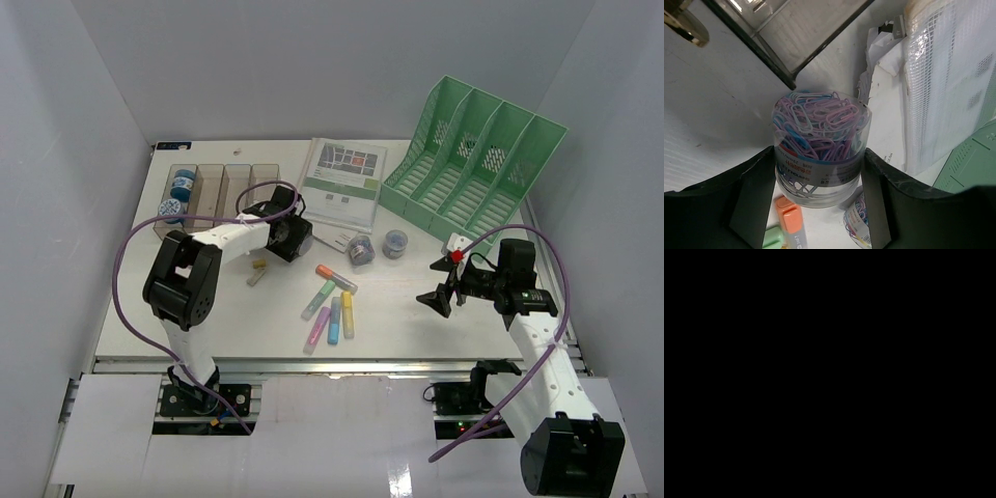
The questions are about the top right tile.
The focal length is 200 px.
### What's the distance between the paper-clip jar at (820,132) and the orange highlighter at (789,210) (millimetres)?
115 mm

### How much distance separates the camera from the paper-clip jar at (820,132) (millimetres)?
103 mm

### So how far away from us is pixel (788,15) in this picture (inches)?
4.3 in

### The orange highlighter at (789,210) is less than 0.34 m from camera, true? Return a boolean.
true

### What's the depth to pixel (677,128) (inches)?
4.6 in

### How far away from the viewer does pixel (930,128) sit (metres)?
0.211 m

